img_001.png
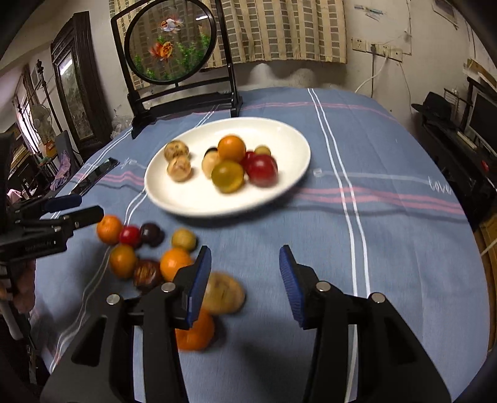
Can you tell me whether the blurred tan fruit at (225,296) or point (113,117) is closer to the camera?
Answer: the blurred tan fruit at (225,296)
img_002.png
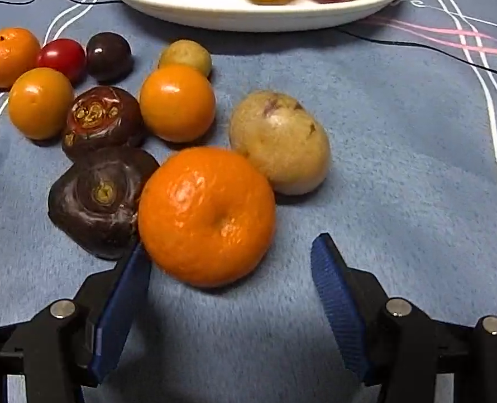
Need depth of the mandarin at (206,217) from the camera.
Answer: 9.8 cm
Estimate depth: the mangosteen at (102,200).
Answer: 11.9 cm
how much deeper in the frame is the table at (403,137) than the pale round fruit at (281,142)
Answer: 4.4 cm
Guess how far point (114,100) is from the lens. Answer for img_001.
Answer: 117.7 cm
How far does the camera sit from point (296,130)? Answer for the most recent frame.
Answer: 11.2 cm
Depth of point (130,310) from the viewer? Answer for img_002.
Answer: 9.8 cm
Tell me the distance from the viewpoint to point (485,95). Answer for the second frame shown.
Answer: 16.8 cm
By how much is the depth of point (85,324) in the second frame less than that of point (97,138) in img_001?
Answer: 112.7 cm
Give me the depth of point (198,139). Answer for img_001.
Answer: 35.5 cm
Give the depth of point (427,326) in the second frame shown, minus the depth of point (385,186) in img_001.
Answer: -13.7 cm
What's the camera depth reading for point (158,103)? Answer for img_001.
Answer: 117.7 cm
